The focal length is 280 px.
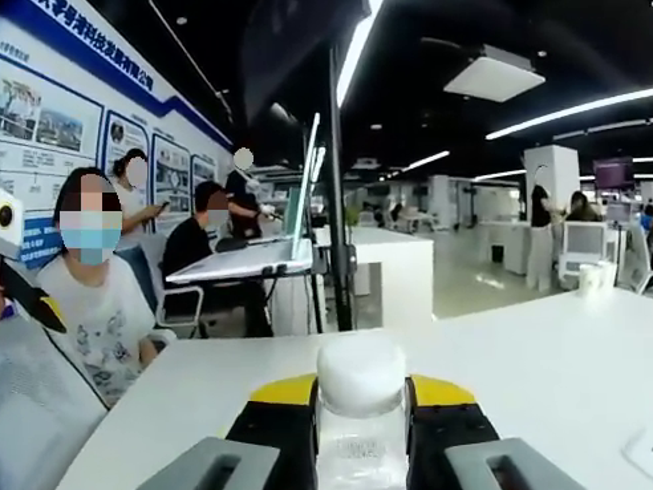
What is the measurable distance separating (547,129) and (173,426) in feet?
19.721

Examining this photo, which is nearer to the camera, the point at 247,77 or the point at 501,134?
the point at 247,77

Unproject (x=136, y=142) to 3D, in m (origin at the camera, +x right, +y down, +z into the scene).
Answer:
(-1.696, -0.896, 1.923)

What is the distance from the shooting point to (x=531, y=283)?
8.992ft

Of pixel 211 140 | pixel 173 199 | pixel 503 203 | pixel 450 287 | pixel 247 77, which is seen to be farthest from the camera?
pixel 503 203

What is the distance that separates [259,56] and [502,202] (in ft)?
17.367

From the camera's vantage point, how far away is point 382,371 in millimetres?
92

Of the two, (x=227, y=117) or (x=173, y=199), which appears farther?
(x=227, y=117)

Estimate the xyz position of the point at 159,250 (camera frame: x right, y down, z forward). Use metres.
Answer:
(-1.216, 0.026, 1.779)

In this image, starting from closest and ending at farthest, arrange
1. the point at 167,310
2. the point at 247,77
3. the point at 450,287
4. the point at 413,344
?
1. the point at 413,344
2. the point at 247,77
3. the point at 167,310
4. the point at 450,287

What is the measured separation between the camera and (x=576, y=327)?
36.9 centimetres

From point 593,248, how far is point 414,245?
1.671 m

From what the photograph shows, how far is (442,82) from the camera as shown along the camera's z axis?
274.3cm

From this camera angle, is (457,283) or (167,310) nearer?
(167,310)

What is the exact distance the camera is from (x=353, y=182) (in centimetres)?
482.9

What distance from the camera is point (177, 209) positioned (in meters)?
2.912

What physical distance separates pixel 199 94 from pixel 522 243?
4982 millimetres

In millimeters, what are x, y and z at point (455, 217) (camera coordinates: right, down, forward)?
(2385, -538, 4791)

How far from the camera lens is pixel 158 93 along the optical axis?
2188mm

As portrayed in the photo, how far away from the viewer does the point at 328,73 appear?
0.548 m

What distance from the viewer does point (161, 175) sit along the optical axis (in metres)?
2.489

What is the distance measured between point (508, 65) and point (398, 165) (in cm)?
291.1

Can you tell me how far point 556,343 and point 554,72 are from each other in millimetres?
3524
